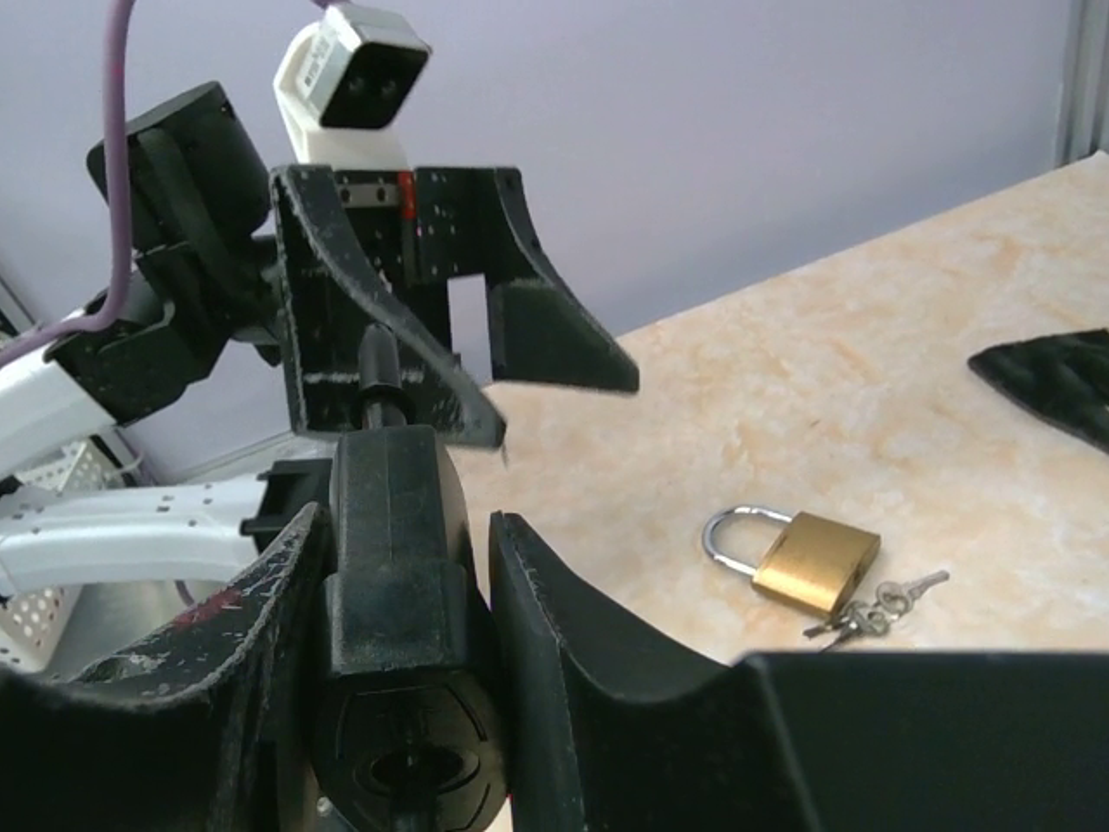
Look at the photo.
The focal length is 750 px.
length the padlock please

4.1 inches

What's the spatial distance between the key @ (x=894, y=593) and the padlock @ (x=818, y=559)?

1.7 inches

